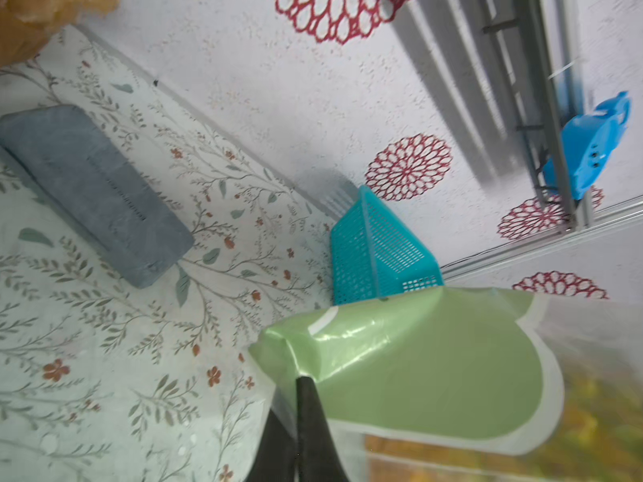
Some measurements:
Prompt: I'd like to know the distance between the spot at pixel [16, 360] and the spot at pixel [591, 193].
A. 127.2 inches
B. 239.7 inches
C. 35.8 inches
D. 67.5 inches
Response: C. 35.8 inches

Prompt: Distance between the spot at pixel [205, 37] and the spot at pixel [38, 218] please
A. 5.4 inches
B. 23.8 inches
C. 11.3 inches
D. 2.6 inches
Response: C. 11.3 inches

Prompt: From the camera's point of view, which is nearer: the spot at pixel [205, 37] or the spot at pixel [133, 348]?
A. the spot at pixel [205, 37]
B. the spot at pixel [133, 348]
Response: B. the spot at pixel [133, 348]

